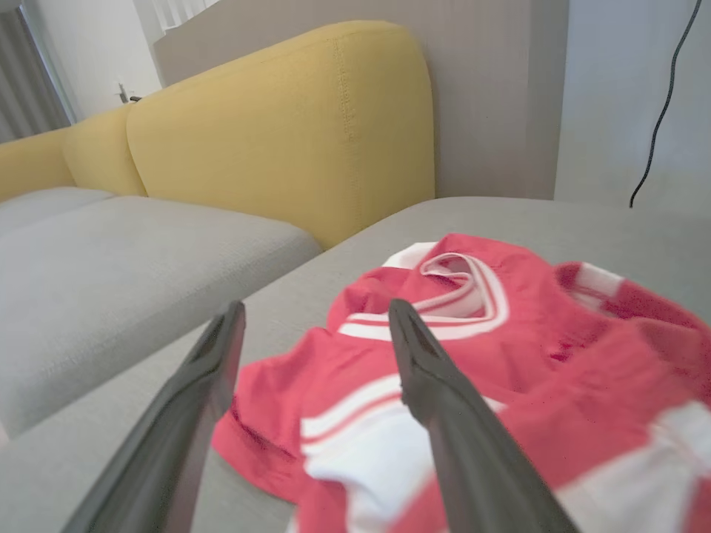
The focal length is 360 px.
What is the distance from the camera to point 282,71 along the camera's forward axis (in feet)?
2.30

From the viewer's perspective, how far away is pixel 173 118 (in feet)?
3.35

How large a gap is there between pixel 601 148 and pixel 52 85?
11.985 ft

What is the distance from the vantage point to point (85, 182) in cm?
191.0

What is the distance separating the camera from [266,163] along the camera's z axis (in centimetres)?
80.9

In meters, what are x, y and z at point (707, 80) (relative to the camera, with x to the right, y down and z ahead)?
(0.691, -0.367, 0.759)

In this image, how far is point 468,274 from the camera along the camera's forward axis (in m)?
0.28

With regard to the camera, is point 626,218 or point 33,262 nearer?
point 626,218

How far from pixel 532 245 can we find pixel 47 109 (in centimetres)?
366.9

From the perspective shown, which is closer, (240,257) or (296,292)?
(296,292)

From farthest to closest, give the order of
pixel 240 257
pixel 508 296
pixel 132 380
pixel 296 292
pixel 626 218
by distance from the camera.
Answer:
pixel 240 257 → pixel 626 218 → pixel 296 292 → pixel 132 380 → pixel 508 296

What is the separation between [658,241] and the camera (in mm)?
408

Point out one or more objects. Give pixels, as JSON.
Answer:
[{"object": "garment", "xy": [580, 385]}]

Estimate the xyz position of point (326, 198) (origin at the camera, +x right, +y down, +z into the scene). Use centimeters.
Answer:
(-5.9, -13.7, 73.8)

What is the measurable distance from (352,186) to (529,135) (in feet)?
1.25

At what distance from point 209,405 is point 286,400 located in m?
0.15

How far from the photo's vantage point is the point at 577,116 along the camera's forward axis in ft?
3.02

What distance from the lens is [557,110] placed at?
898 millimetres
